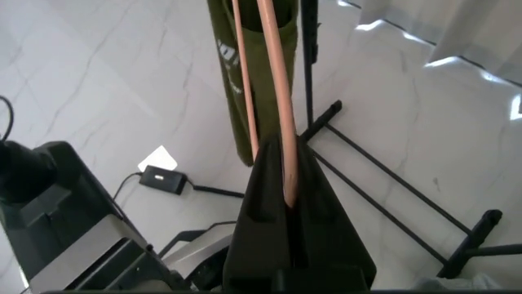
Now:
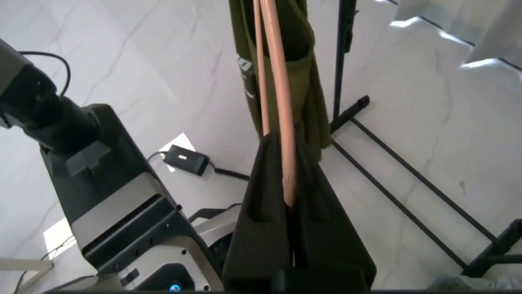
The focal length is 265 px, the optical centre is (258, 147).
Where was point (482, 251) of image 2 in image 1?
[459, 245]
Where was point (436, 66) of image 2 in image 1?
[402, 67]
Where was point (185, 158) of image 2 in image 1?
[162, 177]
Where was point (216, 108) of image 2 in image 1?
[190, 123]
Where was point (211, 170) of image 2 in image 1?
[190, 188]
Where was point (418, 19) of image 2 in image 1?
[381, 21]
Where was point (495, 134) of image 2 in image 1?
[461, 129]
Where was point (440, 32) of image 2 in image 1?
[403, 33]
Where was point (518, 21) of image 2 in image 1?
[471, 22]
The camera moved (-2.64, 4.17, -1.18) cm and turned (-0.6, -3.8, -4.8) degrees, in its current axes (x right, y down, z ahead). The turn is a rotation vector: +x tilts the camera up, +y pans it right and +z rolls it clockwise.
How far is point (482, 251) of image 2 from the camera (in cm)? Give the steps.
In image 1: (459, 245)
Lens distortion: too large to triangulate
Depth ≈ 88.6 cm
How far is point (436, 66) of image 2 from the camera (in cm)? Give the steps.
In image 1: (402, 67)
Lens distortion: small
Without the rotation = (402, 67) rotated by (0.6, 3.8, 4.8) degrees = (433, 74)
Disparity in y = 74 - 66 = 8 px, too small to triangulate
Depth ≈ 121.8 cm
